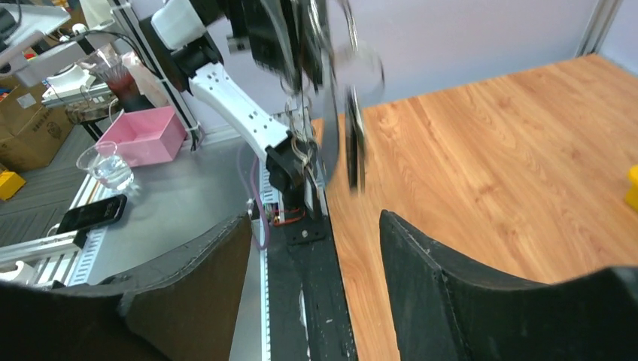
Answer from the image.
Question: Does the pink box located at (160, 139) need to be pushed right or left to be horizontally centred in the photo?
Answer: right

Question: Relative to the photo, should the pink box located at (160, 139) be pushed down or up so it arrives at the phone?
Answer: down

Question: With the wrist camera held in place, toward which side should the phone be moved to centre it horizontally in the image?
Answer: right

